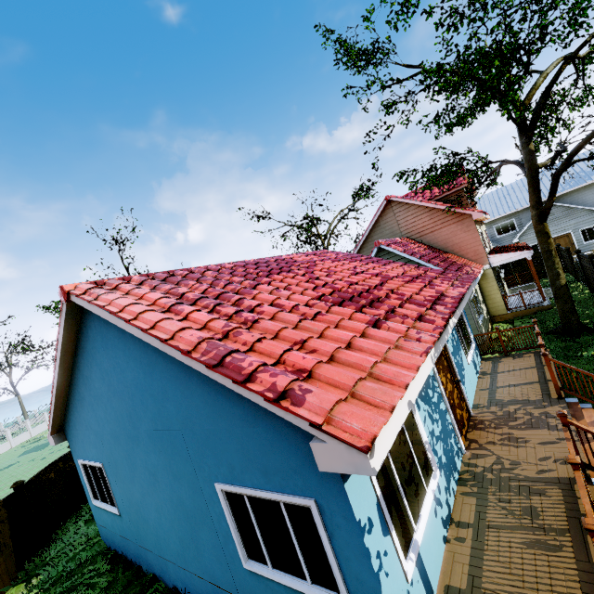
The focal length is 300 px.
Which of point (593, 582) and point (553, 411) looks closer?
point (593, 582)

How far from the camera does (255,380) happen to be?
341 cm

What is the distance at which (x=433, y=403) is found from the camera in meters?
6.00

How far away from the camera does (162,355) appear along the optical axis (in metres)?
4.89

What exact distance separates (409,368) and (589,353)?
34.7 ft

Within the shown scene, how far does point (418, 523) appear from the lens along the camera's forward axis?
13.8ft

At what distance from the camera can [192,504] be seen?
532 centimetres

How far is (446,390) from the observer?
702cm

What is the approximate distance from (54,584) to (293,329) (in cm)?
1048

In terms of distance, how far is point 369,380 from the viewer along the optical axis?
3713 millimetres

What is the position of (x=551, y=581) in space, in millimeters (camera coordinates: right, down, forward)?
(3195, 3567, 3725)

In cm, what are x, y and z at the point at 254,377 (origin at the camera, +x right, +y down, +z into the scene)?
(-49, 93, 345)

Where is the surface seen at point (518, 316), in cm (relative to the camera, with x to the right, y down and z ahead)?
(1260, 114, 1691)

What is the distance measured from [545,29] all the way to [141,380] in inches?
582

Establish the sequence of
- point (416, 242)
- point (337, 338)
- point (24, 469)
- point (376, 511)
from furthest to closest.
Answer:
point (24, 469) > point (416, 242) > point (337, 338) > point (376, 511)

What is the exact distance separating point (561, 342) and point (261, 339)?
13503 mm

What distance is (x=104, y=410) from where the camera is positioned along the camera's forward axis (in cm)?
690

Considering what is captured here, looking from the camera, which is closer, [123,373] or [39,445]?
[123,373]

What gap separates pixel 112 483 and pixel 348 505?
7.23 meters

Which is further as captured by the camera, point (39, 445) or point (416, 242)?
point (39, 445)

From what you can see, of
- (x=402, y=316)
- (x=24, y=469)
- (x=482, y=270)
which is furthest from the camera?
(x=24, y=469)

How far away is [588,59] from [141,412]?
26548 millimetres

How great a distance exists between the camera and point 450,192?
58.5 ft
